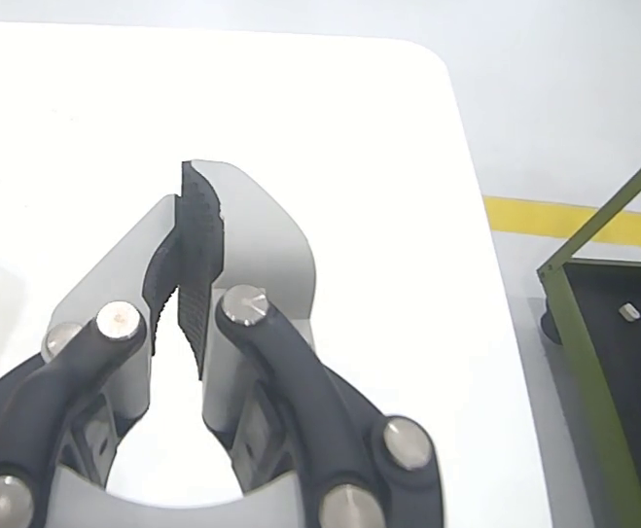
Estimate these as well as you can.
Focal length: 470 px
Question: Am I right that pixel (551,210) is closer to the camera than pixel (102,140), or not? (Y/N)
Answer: N

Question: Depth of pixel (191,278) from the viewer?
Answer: Roughly 11.1 cm

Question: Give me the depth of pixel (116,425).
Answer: Roughly 8.4 cm

